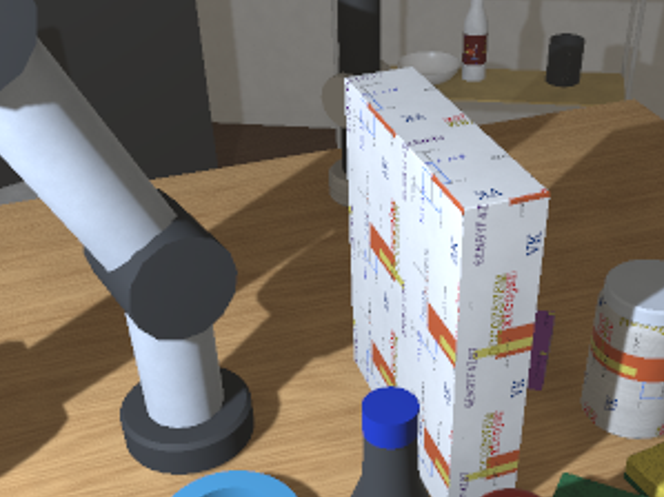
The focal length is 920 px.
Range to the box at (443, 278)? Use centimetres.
~60 centimetres
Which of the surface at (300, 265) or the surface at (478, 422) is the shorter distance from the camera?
The surface at (478, 422)
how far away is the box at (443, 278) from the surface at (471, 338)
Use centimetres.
~4 centimetres
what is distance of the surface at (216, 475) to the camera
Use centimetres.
~71 centimetres
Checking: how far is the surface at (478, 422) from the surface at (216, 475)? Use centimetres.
~22 centimetres
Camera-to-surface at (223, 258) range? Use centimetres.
~67 centimetres
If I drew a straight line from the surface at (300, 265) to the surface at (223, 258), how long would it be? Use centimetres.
~34 centimetres
